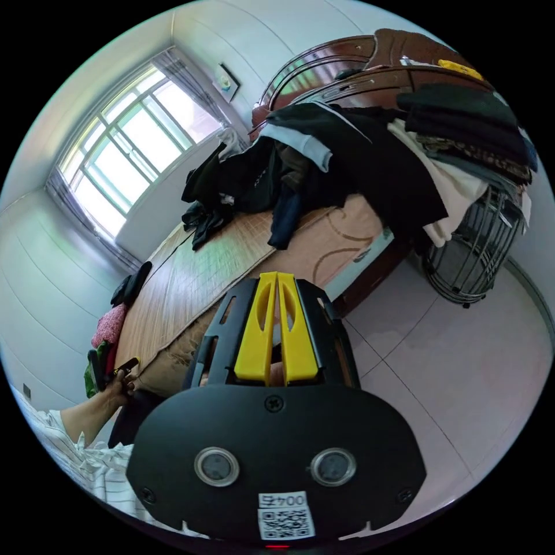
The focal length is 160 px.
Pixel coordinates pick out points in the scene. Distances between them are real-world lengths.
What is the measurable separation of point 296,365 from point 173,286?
2.376 feet

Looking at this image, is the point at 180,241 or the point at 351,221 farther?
the point at 180,241

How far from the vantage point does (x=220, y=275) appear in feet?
1.437

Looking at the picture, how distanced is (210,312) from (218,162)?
66.3 centimetres

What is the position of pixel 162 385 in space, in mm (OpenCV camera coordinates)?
(-427, 376, 427)

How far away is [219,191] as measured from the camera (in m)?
0.681

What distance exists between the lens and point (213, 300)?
0.383 metres

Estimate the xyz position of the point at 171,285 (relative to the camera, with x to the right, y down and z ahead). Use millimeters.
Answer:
(-489, 10, 639)

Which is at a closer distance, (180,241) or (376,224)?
(376,224)

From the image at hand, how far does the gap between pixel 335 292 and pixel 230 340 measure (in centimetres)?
39.8

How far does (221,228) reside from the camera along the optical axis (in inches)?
27.12

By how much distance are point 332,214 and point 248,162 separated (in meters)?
0.482

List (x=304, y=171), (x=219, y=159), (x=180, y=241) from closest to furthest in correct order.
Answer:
(x=304, y=171)
(x=219, y=159)
(x=180, y=241)

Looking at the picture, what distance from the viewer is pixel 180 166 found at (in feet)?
5.962

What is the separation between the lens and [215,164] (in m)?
0.588

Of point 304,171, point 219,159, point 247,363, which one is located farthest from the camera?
point 219,159

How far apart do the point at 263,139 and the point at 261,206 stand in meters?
0.283

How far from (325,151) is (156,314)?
0.827m

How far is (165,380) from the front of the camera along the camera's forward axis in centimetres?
42.1

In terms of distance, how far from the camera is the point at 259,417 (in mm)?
41

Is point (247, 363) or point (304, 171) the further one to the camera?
point (304, 171)

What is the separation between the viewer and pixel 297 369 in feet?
0.202

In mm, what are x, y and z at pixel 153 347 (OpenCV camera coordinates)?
(-436, 224, 434)
